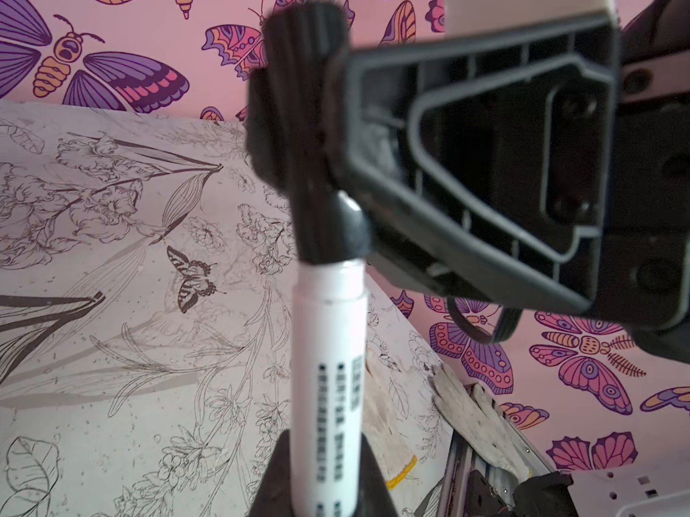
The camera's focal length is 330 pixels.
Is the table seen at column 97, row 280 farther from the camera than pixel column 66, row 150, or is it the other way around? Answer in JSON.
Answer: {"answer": "pixel column 66, row 150"}
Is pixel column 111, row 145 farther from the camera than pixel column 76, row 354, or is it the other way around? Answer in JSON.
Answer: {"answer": "pixel column 111, row 145"}
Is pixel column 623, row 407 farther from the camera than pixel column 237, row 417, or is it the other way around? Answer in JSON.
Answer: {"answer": "pixel column 623, row 407"}
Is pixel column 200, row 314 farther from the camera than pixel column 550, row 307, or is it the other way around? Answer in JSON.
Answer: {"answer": "pixel column 200, row 314"}
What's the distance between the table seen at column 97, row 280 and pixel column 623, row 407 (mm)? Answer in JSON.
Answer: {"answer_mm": 825}
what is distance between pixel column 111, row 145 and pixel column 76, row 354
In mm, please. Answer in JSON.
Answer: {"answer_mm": 298}
